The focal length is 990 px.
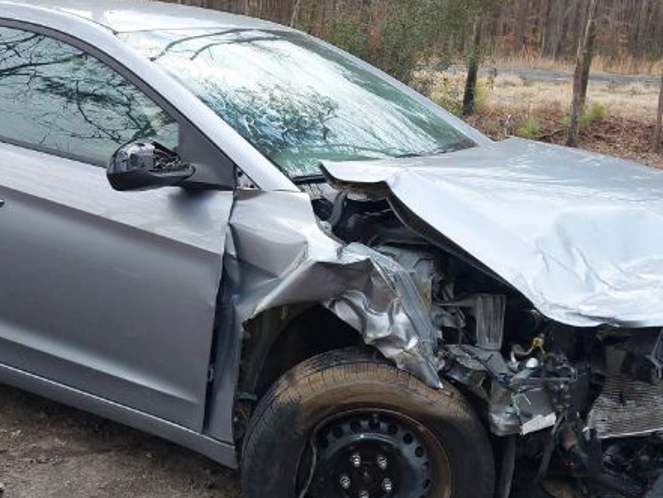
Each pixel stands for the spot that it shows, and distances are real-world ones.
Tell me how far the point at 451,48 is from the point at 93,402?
12.6 metres

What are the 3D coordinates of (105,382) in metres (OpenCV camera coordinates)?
(-0.79, 0.47, 3.42)

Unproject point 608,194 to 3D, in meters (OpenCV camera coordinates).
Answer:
(0.93, -0.18, 3.50)

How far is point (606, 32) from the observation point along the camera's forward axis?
40876 millimetres

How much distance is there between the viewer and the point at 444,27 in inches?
583

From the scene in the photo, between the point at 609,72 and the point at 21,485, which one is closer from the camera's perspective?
the point at 21,485

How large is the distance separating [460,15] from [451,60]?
75cm

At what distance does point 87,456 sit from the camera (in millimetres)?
3732

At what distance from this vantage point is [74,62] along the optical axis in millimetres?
3605

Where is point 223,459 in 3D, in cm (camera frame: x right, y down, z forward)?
(-36, 70, 329)

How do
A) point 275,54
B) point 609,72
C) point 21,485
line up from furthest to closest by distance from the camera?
point 609,72, point 275,54, point 21,485

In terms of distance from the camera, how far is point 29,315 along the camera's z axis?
3.52m

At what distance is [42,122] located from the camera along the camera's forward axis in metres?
3.58

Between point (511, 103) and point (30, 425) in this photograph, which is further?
point (511, 103)

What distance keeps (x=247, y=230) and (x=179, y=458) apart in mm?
1138

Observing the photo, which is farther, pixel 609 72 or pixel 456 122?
pixel 609 72

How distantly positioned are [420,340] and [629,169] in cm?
150

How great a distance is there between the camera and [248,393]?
3.23 meters

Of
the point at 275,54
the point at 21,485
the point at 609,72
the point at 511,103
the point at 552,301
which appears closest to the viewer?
the point at 552,301

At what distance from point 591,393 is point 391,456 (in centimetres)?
64

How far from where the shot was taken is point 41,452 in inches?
147

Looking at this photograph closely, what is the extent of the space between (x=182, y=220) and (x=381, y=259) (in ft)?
2.18

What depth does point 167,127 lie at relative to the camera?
3.37 m
